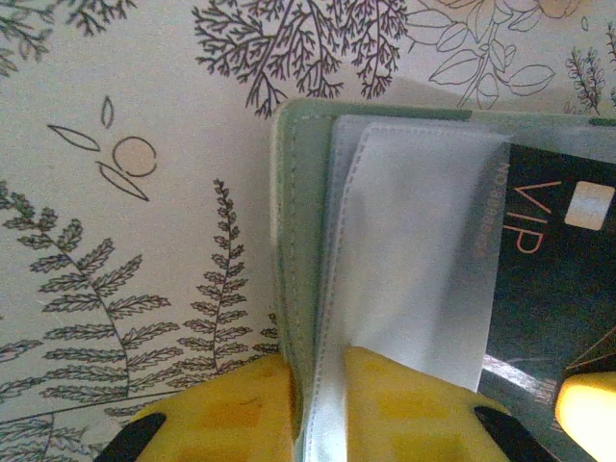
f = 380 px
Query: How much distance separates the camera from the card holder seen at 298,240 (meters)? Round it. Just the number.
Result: 0.08
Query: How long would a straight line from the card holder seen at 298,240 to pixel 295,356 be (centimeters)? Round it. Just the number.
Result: 3
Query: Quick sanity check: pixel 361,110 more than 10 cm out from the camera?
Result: Nope.
